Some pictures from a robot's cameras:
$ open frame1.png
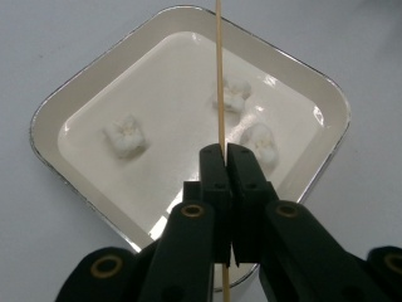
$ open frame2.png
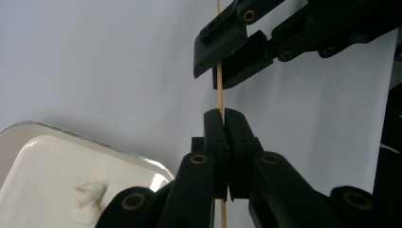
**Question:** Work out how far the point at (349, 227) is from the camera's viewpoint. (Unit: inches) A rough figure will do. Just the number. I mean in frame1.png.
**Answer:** 6

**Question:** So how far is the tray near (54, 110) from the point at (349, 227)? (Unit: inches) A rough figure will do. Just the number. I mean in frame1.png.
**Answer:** 7

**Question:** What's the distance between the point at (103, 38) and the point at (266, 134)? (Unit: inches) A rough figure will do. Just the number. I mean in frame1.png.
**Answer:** 6

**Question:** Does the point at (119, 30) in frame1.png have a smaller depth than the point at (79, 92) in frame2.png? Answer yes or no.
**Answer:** No.

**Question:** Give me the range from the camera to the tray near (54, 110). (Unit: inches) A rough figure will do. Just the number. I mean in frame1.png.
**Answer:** 6

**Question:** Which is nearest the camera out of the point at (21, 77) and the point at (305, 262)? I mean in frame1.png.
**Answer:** point at (305, 262)

